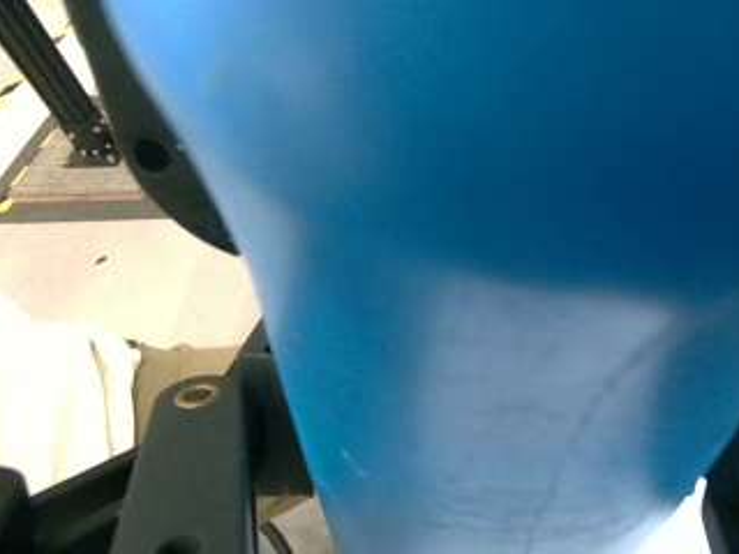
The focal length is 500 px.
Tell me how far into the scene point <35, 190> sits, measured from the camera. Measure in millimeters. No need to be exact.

1498 mm

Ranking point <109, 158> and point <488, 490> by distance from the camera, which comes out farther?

point <109, 158>

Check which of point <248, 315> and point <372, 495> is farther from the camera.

point <248, 315>

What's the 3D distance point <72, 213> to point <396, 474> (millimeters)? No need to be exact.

1591 mm

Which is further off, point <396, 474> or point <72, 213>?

point <72, 213>

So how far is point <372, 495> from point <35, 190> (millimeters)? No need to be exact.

1735 mm

